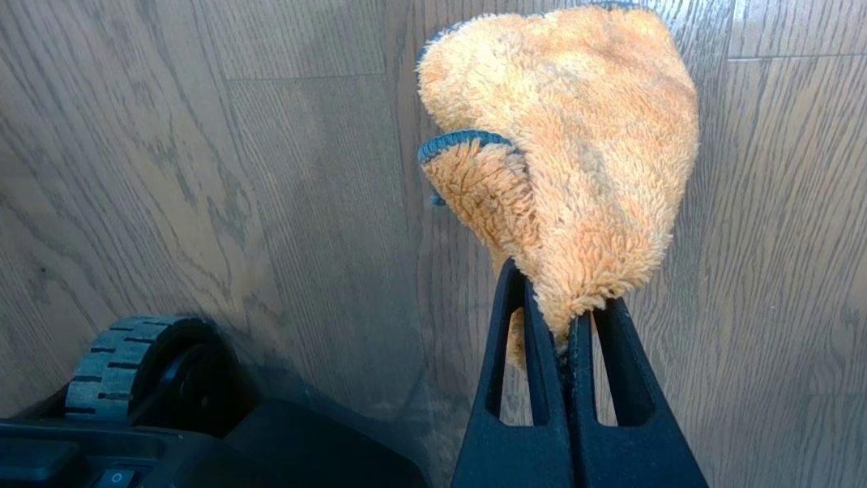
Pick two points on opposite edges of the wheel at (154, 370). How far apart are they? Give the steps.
Real size ≈ 13.4 cm
Opposite edges: (78, 362), (238, 380)
Size in pixels = √((238 − 78)² + (380 − 362)²) = 161 px
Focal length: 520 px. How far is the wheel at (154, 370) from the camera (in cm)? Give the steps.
Distance = focal length × real size / size in pixels = 520 × 13.4 / 161 = 43.3 cm
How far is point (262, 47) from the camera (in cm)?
37.8
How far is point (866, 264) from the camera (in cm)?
43.6
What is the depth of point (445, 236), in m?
0.44
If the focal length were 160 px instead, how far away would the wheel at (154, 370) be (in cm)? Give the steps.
Distance = focal length × real size / size in pixels = 160 × 13.4 / 161 = 13.3 cm
